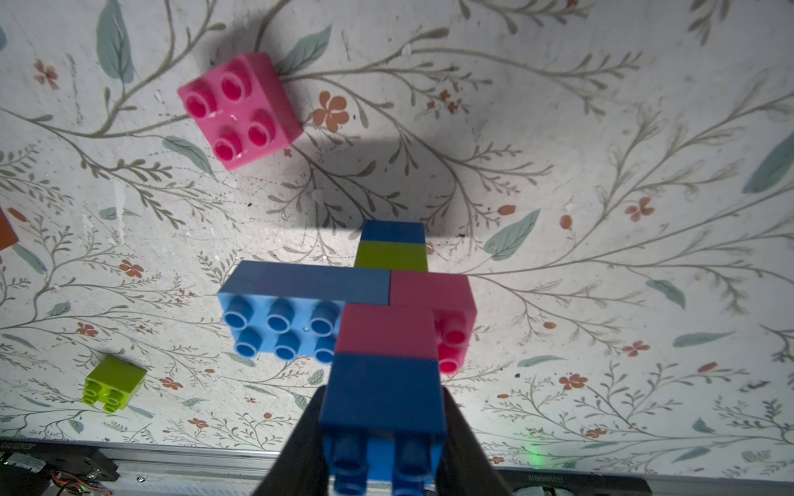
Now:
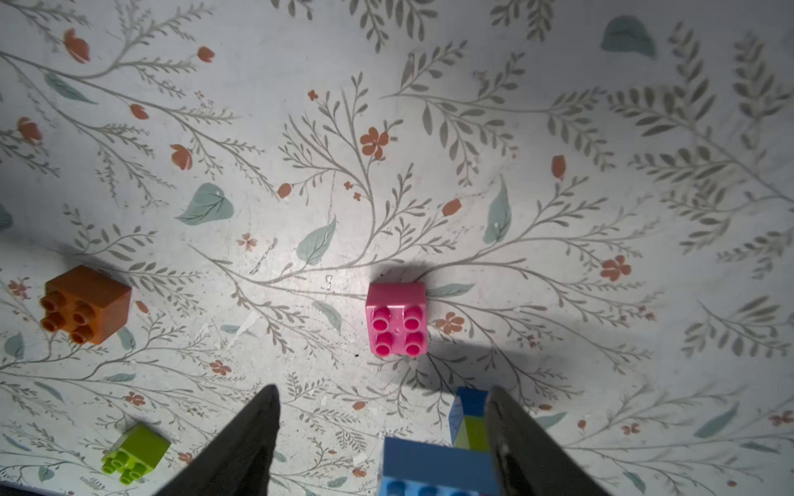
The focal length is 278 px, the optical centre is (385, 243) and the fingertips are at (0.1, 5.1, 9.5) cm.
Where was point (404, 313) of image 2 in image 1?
[217, 76]
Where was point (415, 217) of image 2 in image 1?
out of view
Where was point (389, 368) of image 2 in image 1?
[294, 211]
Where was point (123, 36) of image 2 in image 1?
out of view
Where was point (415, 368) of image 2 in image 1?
[322, 200]
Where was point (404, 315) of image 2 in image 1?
[218, 78]
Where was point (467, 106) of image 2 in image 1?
out of view
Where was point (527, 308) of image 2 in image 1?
[421, 42]
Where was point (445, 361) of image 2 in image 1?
[351, 177]
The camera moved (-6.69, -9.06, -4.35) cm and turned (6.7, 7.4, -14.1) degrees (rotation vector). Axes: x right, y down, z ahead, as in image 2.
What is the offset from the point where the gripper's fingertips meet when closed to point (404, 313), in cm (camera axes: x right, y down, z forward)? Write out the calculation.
In image 1: (217, 76)
Lens distortion: small
Without the rotation = (217, 76) rotated by (-6.7, -7.4, 14.1) degrees = (223, 67)
Shift in y = 67 - 313 = -246 px
Pixels from centre = 67 - 243 = -176 px
Depth = (focal length * move down - pixels from centre * move ahead) / shift = (278 * (-9.06) - (-176) * (-4.35)) / (-246) = (-2518.68 - 765.6) / (-246) = -3284.28 / (-246) = 13.4 cm
Right of the camera ≈ 0.9 cm
Down from the camera ≈ 3.2 cm
From the fingertips = (right, down, depth) - fingertips = (0.9, 3.2, 13.4) - (0.1, 5.1, 9.5) = (0.8, -1.9, 3.9) cm
Between the fingers? no
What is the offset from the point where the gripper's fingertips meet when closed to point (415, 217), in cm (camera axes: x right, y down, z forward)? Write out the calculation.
In image 1: out of view, so can't triangulate
Depth ≈ 14.2 cm
Right of the camera = (x - centre x) * depth / focal length = (415 - 385) * 14.2 / 278 = 1.5 cm
Down from the camera = (y - centre y) * depth / focal length = (217 - 243) * 14.2 / 278 = -1.3 cm
From the fingertips = (right, down, depth) - fingertips = (1.5, -1.3, 14.2) - (0.1, 5.1, 9.5) = (1.4, -6.4, 4.7) cm
Between the fingers? no
